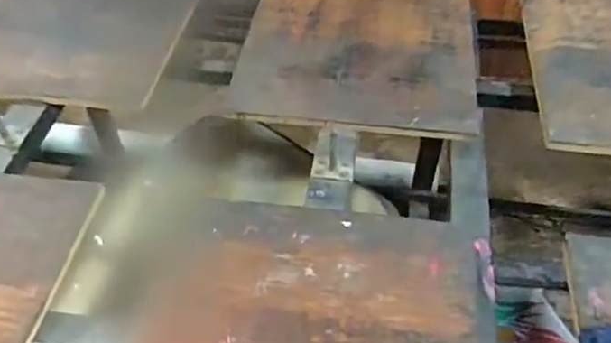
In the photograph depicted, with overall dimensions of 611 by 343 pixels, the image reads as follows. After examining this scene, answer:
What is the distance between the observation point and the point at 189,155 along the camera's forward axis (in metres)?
1.579

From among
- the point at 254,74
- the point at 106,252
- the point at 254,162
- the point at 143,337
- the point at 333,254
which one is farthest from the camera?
the point at 254,162

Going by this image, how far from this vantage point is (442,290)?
68.0cm

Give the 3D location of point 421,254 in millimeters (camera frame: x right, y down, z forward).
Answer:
(146, 105, 718)

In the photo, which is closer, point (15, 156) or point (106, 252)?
point (15, 156)

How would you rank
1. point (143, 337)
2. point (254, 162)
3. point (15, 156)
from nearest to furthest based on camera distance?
1. point (143, 337)
2. point (15, 156)
3. point (254, 162)

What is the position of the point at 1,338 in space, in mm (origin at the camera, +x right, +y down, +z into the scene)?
(-346, 189, 648)

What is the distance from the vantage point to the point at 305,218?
769mm

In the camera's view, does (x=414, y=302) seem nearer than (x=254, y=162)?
Yes

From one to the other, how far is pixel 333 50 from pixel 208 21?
0.251m

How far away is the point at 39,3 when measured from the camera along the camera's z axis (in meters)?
1.054

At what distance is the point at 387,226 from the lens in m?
0.747

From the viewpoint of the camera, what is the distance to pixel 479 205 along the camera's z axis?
34.94 inches

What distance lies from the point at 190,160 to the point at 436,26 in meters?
0.804

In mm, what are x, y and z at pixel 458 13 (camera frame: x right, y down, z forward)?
(290, -299, 1078)

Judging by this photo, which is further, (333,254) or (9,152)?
(9,152)

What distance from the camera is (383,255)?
0.721 meters

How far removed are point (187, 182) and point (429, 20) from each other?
828mm

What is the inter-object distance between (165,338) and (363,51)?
1.955 ft

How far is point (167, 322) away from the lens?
0.661m

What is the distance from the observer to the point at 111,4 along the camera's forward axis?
47.13 inches

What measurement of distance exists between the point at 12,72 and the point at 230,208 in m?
0.515

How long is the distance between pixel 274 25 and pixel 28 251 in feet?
1.887
